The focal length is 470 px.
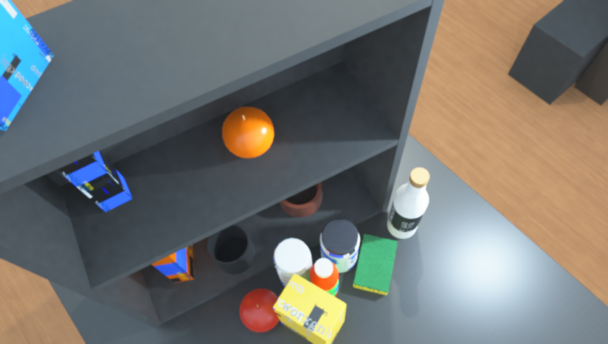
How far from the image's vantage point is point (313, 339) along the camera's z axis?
81.3 cm

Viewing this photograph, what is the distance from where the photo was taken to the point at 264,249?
37.57 inches

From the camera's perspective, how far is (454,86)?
2082 millimetres

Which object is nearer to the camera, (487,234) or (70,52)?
(70,52)

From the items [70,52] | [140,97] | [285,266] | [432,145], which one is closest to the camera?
[140,97]

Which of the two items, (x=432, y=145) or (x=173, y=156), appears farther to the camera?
(x=432, y=145)

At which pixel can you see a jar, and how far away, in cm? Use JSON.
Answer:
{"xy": [340, 244], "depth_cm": 83.5}

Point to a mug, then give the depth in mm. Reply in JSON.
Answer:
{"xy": [231, 249], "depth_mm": 954}

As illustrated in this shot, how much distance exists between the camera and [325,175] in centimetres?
70.7

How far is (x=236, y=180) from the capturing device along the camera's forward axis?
2.324 ft

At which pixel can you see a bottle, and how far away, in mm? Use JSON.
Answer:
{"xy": [409, 205], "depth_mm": 829}

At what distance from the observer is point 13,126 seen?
42.5 cm

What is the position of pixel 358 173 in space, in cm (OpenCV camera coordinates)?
(11.7, 0.2, 101.9)

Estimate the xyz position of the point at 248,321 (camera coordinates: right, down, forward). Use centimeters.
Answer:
(-10.0, 26.8, 84.9)

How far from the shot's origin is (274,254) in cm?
81.4

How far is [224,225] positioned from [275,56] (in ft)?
1.027

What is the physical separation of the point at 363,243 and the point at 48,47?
2.139 feet

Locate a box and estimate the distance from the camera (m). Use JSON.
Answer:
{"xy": [310, 311], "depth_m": 0.750}

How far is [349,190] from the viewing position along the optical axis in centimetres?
100.2

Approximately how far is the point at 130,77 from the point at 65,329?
1582 mm

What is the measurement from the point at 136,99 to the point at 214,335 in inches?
23.67
